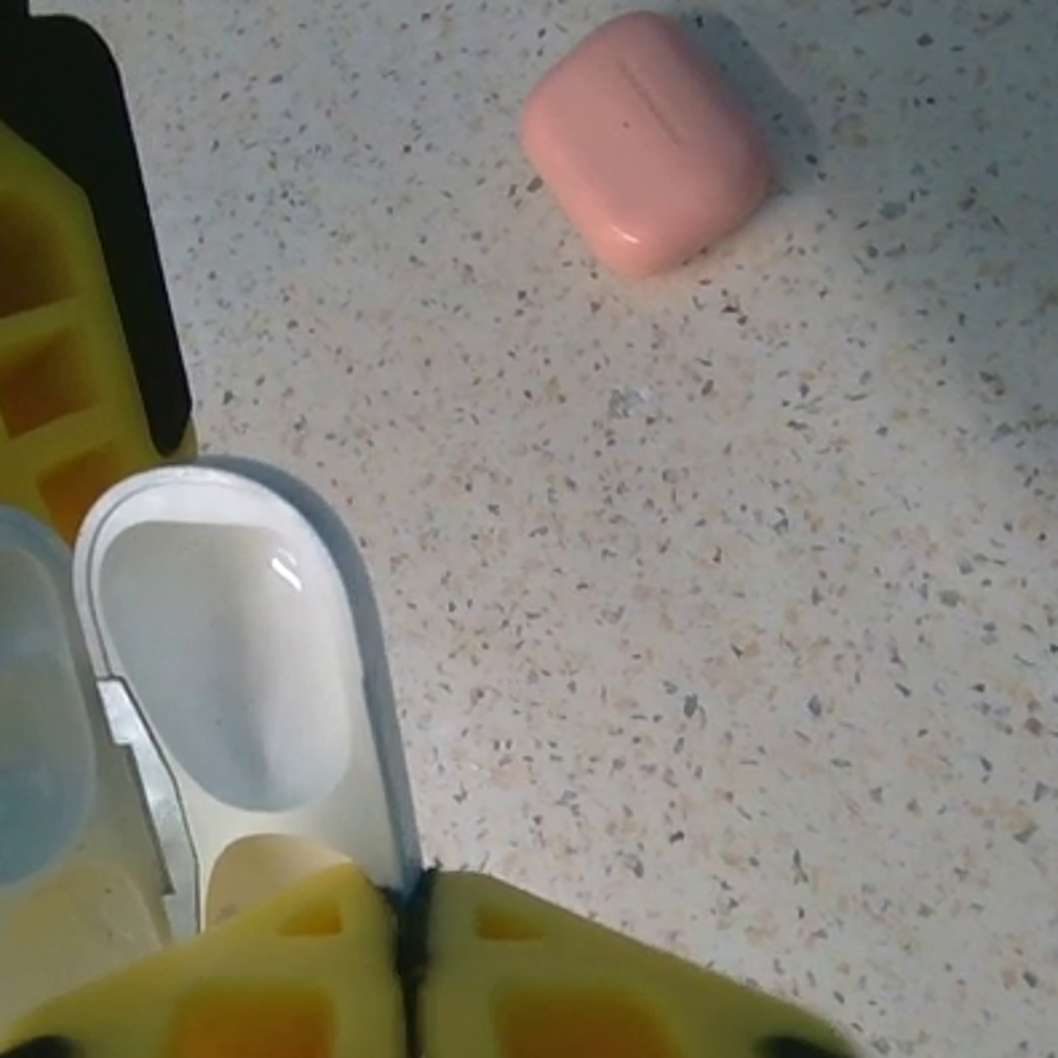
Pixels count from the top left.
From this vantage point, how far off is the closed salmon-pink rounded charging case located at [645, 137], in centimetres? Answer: Approximately 23.5 cm
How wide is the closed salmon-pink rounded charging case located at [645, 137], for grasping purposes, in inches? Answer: Approximately 1.7 in
